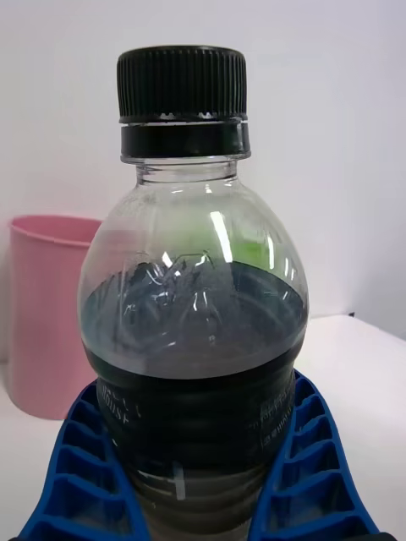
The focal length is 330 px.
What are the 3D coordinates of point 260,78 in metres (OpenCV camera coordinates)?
(0.099, -0.324, 0.551)

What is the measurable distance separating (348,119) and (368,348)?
0.514 m

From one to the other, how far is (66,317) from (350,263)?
77.1cm

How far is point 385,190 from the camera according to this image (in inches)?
33.82

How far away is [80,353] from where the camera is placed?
37.8 centimetres

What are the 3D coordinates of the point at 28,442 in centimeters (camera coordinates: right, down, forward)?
(-19.0, 18.6, 36.0)

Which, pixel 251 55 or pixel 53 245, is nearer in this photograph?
pixel 53 245

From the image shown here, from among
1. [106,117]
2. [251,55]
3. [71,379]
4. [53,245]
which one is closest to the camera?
[53,245]

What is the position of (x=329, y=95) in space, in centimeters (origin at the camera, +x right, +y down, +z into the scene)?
(24.7, -34.4, 63.9)

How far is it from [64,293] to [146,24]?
1.218 ft

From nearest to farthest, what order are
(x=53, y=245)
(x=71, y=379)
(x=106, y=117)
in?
(x=53, y=245)
(x=71, y=379)
(x=106, y=117)

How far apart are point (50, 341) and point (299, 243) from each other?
56.5 centimetres

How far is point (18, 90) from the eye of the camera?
38.9 centimetres

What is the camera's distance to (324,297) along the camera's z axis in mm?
886

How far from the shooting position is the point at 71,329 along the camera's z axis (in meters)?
0.365

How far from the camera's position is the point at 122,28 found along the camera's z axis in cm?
42.5

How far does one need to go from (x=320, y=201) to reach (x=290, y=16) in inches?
13.80

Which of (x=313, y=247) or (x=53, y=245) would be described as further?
(x=313, y=247)

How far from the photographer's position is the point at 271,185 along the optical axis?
645 mm

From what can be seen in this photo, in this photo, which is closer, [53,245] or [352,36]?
[53,245]

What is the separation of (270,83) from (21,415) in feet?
2.032

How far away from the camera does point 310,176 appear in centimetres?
69.3

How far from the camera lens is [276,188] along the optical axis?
654mm
